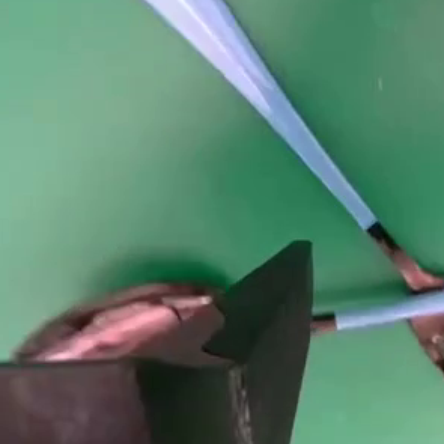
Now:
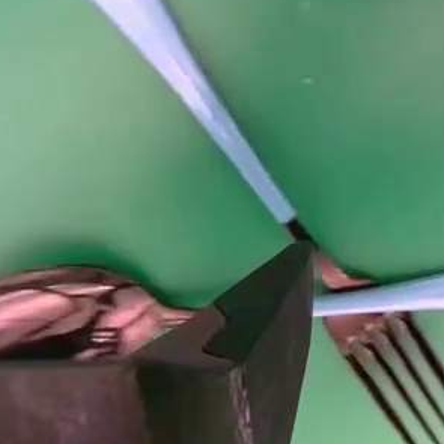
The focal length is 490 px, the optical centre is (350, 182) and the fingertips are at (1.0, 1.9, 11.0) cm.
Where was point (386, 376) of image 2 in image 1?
out of view
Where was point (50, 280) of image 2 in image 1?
[152, 296]
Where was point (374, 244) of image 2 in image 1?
out of view
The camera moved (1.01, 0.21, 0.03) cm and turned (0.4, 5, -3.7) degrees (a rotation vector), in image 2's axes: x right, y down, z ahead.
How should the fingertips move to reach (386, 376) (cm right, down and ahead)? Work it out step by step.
Match in image 1: out of view, so can't triangulate
Estimated depth ≈ 14.4 cm
Right of the camera = (x - centre x) × depth / focal length = (386 - 350) × 14.4 / 490 = 1.1 cm
Down from the camera = (y - centre y) × depth / focal length = (376 - 182) × 14.4 / 490 = 5.7 cm
Offset = (right, down, depth) - fingertips = (1.1, 5.7, 14.4) - (1.0, 1.9, 11.0) = (0.1, 3.8, 3.4) cm
Would the fingertips close on that exact spot? no
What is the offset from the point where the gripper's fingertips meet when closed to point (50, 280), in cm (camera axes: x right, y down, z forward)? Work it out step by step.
Match in image 1: (152, 296)
Lens distortion: small
With the camera's turn undone = (152, 296) rotated by (-0.4, -5, 3.7) degrees = (92, 289)
Disparity in x = 92 - 50 = 42 px
Pixels from centre = 92 - 350 = -258 px
Depth = (focal length × move right - pixels from centre × move ahead) / disparity = (490 × 1.01 - (-258) × 0.03) / 42 = (494.9 - (-7.74)) / 42 = 502.64 / 42 = 12.0 cm
Right of the camera = (x - centre x) × depth / focal length = (50 - 350) × 12.0 / 490 = -7.3 cm
Down from the camera = (y - centre y) × depth / focal length = (280 - 182) × 12.0 / 490 = 2.4 cm
Offset = (right, down, depth) - fingertips = (-7.3, 2.4, 12.0) - (1.0, 1.9, 11.0) = (-8.3, 0.5, 1.0) cm
Would the fingertips close on that exact spot? no
